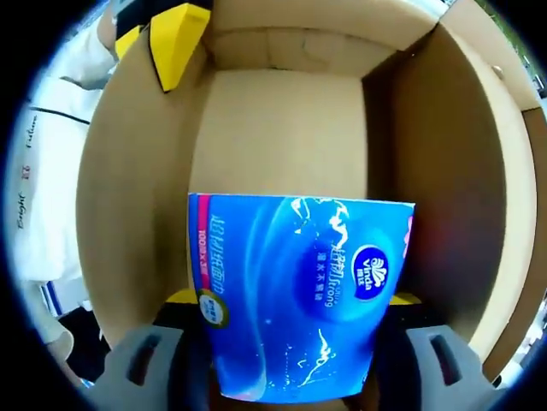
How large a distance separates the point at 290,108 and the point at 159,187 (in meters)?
0.10

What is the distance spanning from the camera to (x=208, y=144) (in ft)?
0.39

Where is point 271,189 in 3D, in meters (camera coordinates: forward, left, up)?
(0.118, 0.011, 0.013)

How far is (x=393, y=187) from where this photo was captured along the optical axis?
108mm

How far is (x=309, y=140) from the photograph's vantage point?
11.8 cm

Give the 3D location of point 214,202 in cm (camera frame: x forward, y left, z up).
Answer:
(5.7, 2.5, 0.2)

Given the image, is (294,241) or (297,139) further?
(297,139)

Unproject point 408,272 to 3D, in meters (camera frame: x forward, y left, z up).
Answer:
(0.083, -0.071, -0.037)

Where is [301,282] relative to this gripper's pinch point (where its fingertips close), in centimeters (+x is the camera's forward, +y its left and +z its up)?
(-7.2, 0.7, 3.1)

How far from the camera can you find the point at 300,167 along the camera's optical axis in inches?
4.65

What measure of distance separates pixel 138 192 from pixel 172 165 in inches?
1.32

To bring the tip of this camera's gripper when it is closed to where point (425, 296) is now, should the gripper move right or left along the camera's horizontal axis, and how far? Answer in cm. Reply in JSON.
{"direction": "right", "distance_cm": 6.3}

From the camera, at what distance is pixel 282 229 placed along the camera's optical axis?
0.06m

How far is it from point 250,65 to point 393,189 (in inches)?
5.70

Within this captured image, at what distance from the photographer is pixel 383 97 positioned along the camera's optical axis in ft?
0.35

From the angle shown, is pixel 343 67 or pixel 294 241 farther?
pixel 343 67

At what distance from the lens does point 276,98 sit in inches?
4.59

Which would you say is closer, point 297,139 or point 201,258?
point 201,258

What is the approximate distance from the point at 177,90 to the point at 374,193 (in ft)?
0.49

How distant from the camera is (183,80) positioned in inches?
3.14

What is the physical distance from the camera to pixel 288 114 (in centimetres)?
11.7

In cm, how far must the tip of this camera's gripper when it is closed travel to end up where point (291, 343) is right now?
7.3

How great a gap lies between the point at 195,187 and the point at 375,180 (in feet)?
0.43

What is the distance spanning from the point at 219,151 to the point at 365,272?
117mm
